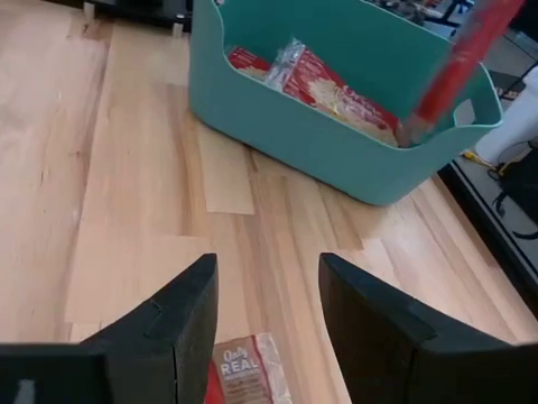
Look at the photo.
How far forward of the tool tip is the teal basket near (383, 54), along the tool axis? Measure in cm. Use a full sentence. Depth-wise, along the approach, the teal basket near (383, 54) lies in front of the fingers by 34.6 centimetres.
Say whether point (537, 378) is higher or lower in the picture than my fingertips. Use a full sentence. Point (537, 378) is lower in the picture.
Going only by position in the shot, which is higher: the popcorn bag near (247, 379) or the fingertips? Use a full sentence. The fingertips are higher in the shot.
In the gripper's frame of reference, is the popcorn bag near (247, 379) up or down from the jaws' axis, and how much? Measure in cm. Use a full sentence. The TCP, moving up or down in the tool frame to center on the popcorn bag near (247, 379), needs to go 11.2 centimetres down.
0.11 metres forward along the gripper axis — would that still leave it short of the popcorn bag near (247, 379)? no
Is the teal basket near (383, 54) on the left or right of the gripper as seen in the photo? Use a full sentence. With the gripper as reference, the teal basket near (383, 54) sits to the right.
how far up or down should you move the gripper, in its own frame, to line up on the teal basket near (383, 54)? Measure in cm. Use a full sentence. In the gripper frame, the vertical correction needed to align with the teal basket near (383, 54) is 7.0 centimetres up.
